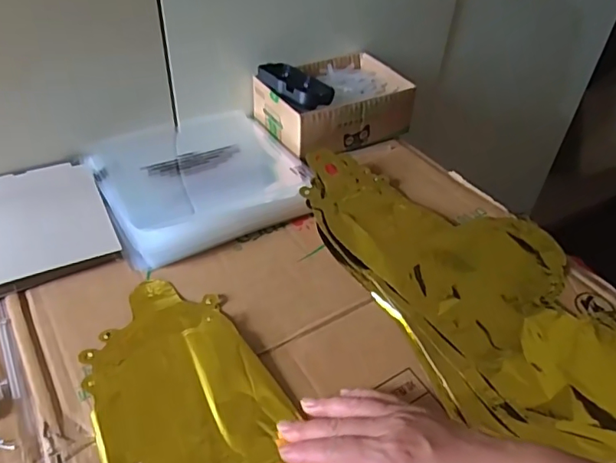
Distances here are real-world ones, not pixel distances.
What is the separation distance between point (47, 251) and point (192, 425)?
0.254 metres

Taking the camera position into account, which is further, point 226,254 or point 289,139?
point 289,139

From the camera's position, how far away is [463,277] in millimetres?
516

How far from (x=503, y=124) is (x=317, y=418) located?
1225 millimetres

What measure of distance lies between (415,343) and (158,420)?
225mm

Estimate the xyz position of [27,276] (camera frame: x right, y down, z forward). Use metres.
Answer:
(-0.273, 0.044, 0.503)

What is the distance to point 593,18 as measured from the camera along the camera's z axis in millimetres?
1171

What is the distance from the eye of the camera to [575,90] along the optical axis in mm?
1258

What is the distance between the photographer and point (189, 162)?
629 mm

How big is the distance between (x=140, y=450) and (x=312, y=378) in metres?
0.142

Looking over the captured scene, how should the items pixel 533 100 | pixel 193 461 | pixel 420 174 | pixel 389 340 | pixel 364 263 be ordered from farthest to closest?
pixel 533 100 → pixel 420 174 → pixel 364 263 → pixel 389 340 → pixel 193 461

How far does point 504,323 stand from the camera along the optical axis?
49.0 cm

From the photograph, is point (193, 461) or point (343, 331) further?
point (343, 331)

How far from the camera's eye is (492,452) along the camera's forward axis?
0.321m

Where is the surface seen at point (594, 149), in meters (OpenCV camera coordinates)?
(0.776, -0.221, 1.398)

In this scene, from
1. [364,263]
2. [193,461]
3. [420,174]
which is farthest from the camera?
[420,174]

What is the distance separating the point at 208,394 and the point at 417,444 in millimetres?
173

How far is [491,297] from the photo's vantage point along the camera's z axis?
0.505m

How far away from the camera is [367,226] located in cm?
56.2

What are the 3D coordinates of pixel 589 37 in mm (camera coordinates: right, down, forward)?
(648, -445, 1191)

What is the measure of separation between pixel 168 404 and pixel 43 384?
10.6 cm

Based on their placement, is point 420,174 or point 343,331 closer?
point 343,331

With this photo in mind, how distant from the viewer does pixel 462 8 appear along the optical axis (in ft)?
2.788
